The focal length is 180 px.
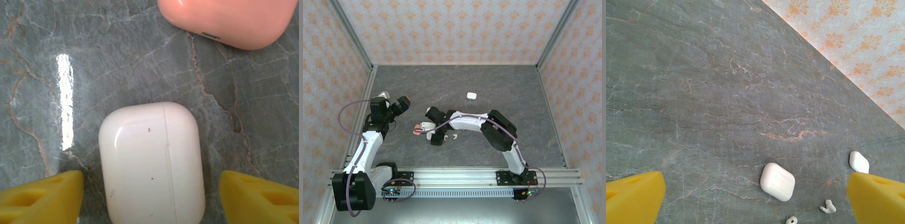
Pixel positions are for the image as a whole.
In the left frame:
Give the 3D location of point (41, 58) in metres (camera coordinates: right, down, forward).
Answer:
(-0.056, -0.026, 0.092)

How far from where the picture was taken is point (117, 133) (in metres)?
0.076

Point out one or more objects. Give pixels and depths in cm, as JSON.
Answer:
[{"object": "coral case", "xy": [229, 21], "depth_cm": 7.6}, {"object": "shut white charging case", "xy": [152, 163], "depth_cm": 7.6}]

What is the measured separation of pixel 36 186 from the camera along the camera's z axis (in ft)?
0.238

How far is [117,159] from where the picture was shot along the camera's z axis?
3.02 inches

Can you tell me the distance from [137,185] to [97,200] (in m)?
0.033

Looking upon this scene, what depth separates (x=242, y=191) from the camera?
71mm

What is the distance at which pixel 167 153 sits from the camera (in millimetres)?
75

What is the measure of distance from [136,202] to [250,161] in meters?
0.063

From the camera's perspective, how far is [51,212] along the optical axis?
6.5 centimetres

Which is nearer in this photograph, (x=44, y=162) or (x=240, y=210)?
(x=240, y=210)

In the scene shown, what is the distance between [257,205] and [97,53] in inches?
3.69

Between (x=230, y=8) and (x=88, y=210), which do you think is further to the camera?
(x=88, y=210)

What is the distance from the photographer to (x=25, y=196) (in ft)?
0.232

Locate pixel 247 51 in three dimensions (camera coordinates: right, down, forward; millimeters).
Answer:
(50, -30, 93)

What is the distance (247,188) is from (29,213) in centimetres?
7.7

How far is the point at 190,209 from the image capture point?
0.259 feet
